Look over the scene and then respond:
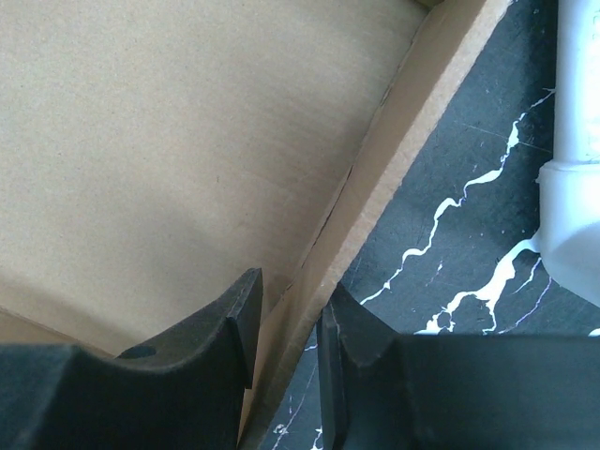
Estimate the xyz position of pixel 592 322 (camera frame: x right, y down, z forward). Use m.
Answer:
(0.126, 0.042, 0.170)

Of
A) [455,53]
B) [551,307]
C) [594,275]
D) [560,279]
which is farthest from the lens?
[551,307]

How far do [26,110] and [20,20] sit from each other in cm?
3.1

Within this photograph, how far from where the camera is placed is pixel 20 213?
0.523ft

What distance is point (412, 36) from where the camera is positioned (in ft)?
0.470

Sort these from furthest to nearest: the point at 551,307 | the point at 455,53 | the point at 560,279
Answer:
the point at 551,307
the point at 560,279
the point at 455,53

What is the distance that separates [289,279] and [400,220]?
0.050 meters

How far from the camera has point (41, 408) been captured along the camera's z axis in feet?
0.102

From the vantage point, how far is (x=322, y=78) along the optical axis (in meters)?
0.147

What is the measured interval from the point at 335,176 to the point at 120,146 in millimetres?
81

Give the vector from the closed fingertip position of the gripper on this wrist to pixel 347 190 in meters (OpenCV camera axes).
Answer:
(0.020, -0.030, -0.014)

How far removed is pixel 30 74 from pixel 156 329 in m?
0.107

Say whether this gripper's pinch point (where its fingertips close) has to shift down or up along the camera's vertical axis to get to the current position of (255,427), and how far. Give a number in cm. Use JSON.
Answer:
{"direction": "down", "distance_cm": 3.5}

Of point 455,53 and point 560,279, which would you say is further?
point 560,279

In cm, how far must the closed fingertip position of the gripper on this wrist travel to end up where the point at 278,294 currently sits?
2.0

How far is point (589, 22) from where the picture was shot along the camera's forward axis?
0.123 metres

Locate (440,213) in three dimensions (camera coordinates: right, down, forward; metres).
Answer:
(0.056, -0.005, 0.160)

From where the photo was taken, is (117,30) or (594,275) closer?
(594,275)

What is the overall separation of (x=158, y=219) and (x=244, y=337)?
0.075 metres

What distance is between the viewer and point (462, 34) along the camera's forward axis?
3.45 inches

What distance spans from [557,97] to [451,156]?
39 millimetres

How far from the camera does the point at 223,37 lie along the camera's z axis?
0.144 m

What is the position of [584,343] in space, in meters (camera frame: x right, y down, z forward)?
(0.024, 0.010, 0.033)

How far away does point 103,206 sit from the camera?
15.9 cm

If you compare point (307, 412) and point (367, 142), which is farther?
point (307, 412)

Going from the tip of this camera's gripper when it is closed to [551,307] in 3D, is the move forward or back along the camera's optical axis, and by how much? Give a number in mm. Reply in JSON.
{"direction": "forward", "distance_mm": 19}

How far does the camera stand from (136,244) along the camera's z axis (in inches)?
6.37
